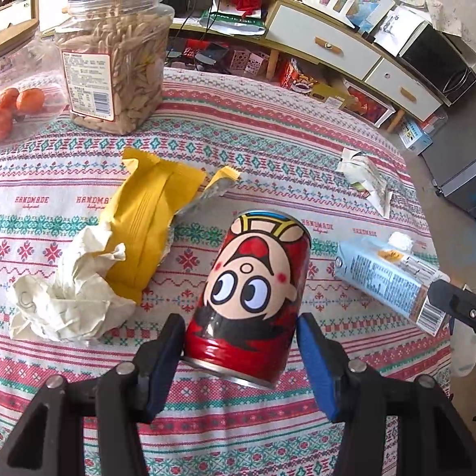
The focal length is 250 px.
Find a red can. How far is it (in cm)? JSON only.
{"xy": [242, 326], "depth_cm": 9.8}
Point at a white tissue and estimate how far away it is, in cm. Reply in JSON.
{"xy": [75, 307], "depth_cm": 11.2}
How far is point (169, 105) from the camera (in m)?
0.240
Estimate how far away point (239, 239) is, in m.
0.122
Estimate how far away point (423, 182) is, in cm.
104.5
